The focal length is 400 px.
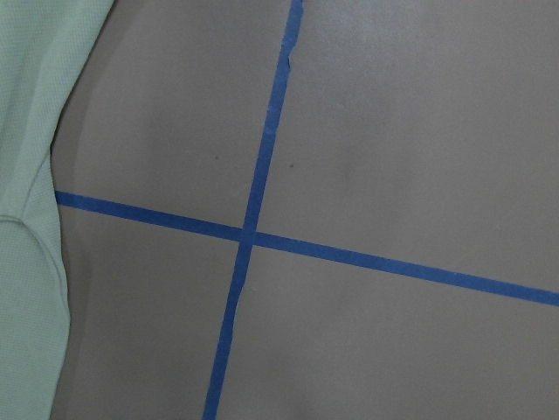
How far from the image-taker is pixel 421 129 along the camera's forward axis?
295 mm

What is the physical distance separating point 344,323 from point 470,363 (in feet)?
0.327

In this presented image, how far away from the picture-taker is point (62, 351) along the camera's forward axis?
0.293 metres

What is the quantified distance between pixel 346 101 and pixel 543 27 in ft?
0.509

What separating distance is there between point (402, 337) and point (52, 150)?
0.953 feet

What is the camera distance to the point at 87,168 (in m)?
0.293

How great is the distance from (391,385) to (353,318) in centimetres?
5.8

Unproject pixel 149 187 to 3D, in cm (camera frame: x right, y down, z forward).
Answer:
(-9.5, -1.5, 29.4)

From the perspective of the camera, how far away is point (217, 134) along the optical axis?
0.293m

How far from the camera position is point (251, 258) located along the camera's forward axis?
29.6 centimetres

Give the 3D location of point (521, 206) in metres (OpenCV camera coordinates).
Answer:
(0.179, -0.001, 0.299)

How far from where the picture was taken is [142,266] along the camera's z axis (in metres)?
0.295

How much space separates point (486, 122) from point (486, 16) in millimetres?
77

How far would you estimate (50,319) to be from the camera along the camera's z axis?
0.294 meters

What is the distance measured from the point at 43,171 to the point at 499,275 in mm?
338

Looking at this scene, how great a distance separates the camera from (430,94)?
29.5 cm

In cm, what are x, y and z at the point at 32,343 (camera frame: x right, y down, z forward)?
(-18.1, 9.8, 29.4)

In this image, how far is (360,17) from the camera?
0.959 feet
